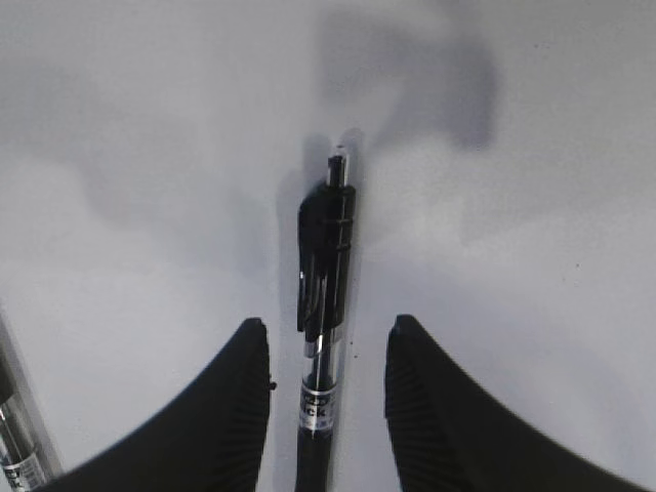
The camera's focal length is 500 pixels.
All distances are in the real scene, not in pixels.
The vector from pixel (628, 346) to pixel (588, 330) has a length of 1.5 cm.
The real-world distance between pixel (417, 411) and pixel (386, 156) is approximately 7.4 cm.
The nearer to the camera, of pixel (282, 41) and pixel (247, 411), is pixel (247, 411).
A string stretched from pixel (247, 411) to pixel (623, 313) would measure 12.8 cm.
